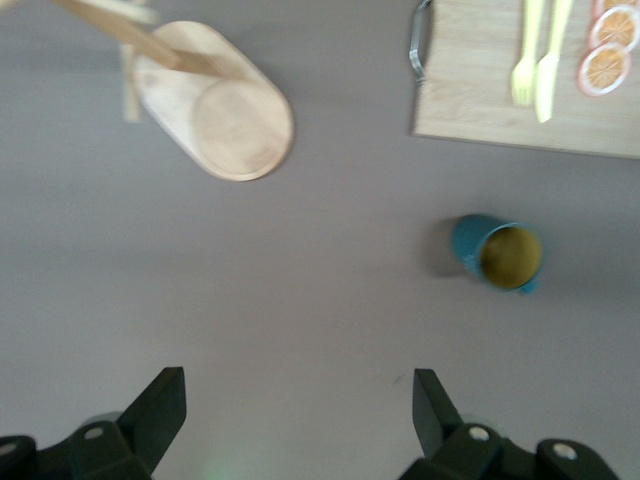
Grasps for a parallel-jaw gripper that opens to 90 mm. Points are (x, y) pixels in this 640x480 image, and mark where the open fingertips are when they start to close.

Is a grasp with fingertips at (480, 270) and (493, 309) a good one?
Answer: No

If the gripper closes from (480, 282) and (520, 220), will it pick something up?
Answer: Yes

